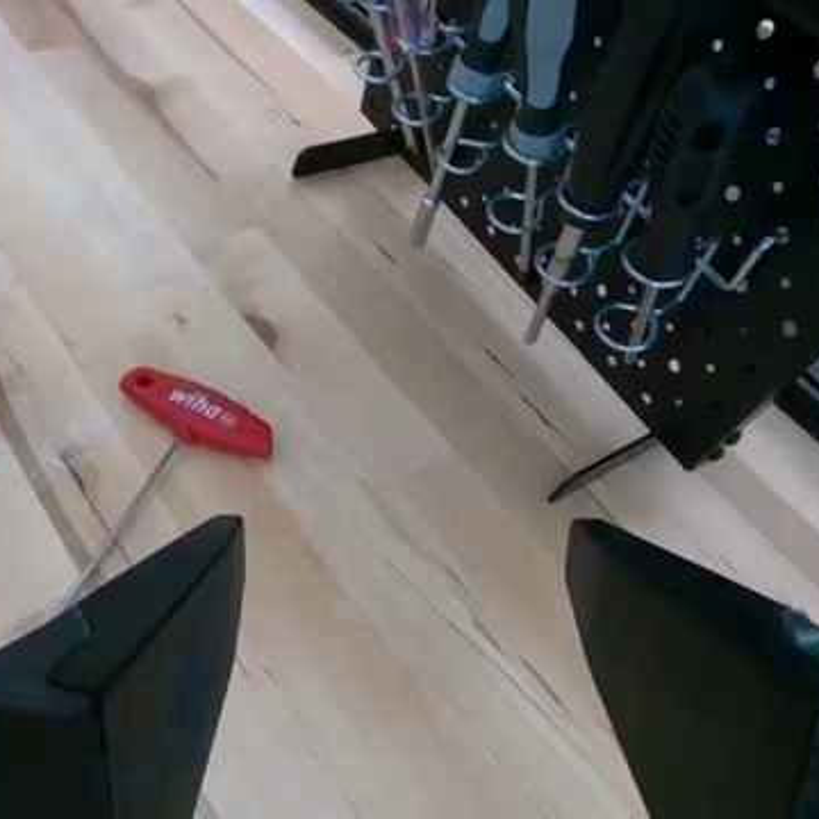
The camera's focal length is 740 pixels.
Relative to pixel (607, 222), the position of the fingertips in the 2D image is lower.
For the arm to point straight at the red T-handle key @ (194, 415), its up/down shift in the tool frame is 0.062 m down.
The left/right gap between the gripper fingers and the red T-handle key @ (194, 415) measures 0.077 m left.
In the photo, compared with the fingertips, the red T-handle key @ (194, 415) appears higher.
